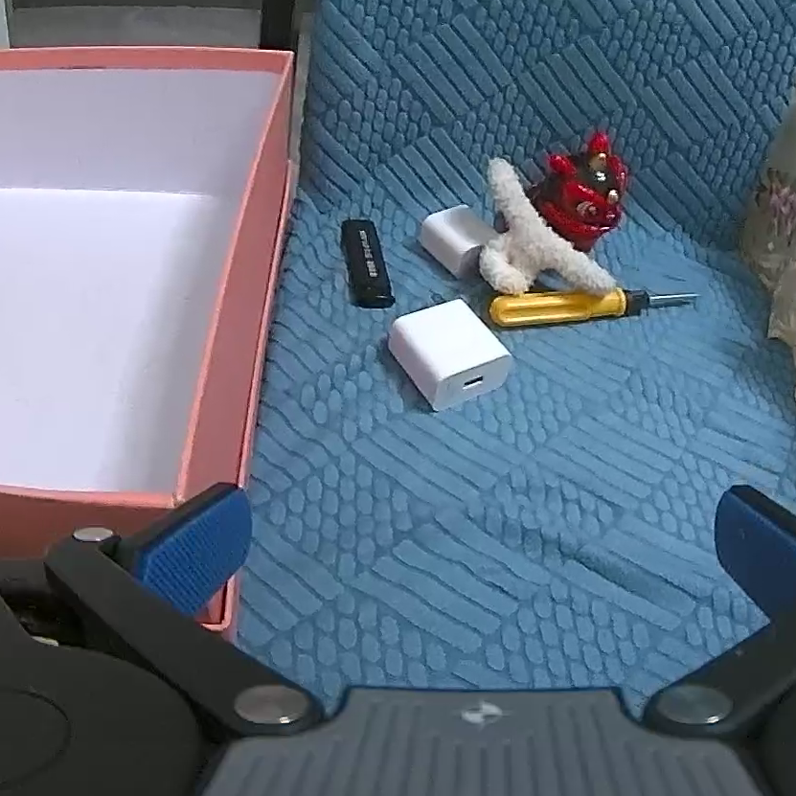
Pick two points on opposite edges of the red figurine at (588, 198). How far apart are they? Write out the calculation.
Actual span ≈ 6.5 cm
Opposite edges: (559, 152), (609, 231)
Span in the image = √((609 − 559)² + (231 − 152)²) = 93 px
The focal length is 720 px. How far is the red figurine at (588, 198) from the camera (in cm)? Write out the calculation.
Depth = focal length × actual span / span in the image = 720 × 6.5 / 93 = 50.3 cm
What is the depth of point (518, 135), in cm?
50.9
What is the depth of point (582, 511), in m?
0.373
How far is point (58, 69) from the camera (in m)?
0.402
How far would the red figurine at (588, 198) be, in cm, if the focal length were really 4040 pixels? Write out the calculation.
Depth = focal length × actual span / span in the image = 4040 × 6.5 / 93 = 282.4 cm
